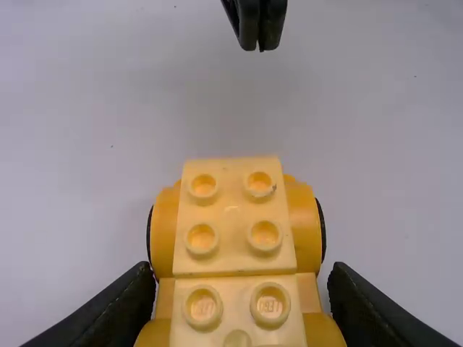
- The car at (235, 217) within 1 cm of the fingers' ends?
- no
